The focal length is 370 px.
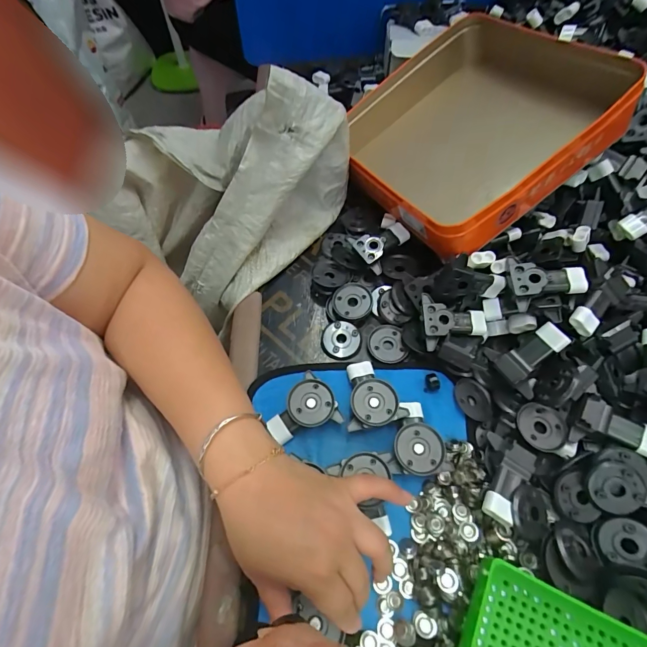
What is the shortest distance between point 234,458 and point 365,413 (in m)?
0.129

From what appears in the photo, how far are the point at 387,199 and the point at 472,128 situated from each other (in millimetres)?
227

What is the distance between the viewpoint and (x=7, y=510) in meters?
0.185

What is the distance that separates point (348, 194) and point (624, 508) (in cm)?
43.2

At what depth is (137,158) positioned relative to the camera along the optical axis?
0.616 meters

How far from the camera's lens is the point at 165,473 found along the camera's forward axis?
29.4 centimetres

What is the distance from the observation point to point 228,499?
0.797 feet

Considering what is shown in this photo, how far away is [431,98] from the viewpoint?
515 mm

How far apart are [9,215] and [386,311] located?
317 mm

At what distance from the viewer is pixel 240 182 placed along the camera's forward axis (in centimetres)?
39.5

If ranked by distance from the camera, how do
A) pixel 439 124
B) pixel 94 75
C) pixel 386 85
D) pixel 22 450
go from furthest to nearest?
pixel 94 75
pixel 439 124
pixel 386 85
pixel 22 450

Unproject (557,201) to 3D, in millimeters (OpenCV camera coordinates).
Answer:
(267, -139, 425)

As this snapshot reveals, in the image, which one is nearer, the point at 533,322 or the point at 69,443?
the point at 69,443

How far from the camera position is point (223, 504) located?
243 millimetres

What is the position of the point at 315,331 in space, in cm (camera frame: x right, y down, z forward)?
(-0.8, 0.9, 40.3)

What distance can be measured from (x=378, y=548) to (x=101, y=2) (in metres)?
1.934

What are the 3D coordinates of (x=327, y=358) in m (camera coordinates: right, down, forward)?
(0.004, 0.036, 0.387)

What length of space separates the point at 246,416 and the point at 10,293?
15.9 centimetres

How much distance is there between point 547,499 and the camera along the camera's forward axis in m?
0.320

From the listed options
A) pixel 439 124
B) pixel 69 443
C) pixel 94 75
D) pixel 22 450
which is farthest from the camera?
pixel 94 75

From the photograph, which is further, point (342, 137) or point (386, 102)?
point (386, 102)

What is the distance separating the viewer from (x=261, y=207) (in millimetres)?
396
